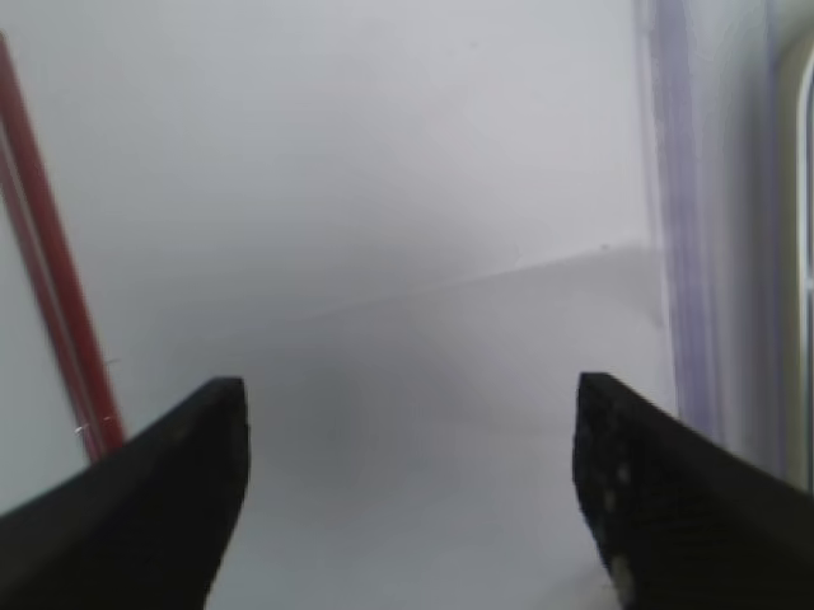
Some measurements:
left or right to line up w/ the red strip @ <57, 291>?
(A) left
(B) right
A
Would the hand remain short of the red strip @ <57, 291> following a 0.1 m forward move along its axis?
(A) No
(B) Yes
A
